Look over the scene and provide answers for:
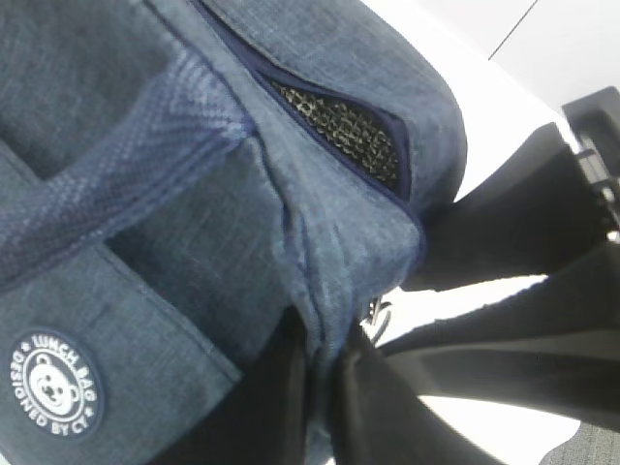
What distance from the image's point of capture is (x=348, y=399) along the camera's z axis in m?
0.079

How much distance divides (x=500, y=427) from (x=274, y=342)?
10.24 inches

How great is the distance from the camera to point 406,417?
0.241 feet

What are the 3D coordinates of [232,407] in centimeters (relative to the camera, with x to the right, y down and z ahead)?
(-1.2, 3.0, 7.5)

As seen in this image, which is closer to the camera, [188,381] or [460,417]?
[188,381]

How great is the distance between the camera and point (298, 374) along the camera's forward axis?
86 millimetres

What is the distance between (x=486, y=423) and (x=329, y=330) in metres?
0.255

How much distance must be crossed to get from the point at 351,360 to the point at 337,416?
0.010m

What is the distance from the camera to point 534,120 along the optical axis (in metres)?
0.576

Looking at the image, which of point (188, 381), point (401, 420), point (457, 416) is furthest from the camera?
point (457, 416)

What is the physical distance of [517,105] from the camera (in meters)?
0.580

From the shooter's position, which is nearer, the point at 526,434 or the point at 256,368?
the point at 256,368

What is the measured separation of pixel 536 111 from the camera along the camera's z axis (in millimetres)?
590

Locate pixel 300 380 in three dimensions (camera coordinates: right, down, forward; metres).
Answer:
(-0.002, 0.029, 0.085)

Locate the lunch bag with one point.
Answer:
(291, 194)

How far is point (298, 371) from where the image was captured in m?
0.087

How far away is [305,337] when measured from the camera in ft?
0.321
